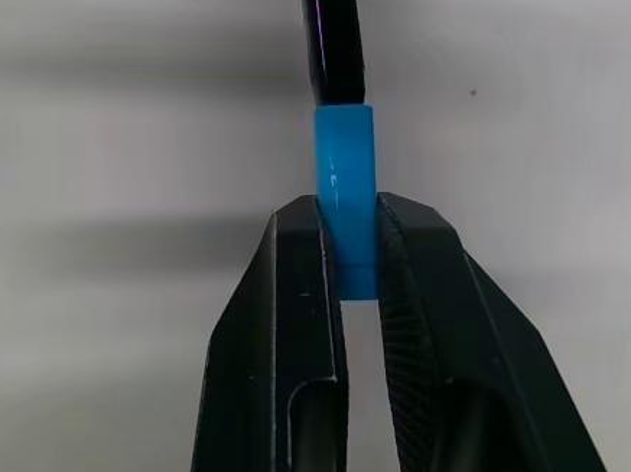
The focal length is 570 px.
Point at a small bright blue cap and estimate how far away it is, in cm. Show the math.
Pixel: (344, 182)
Endpoints: (344, 104), (350, 298)
Apparent size = sqrt((350 - 344)**2 + (298 - 104)**2) = 194 px
Physical size ~ 3.2 cm
Distance = focal length * physical size / apparent size = 570 * 3.2 / 194 = 9.4 cm
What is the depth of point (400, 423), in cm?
7.5
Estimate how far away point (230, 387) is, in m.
0.061
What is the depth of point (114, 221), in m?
0.140
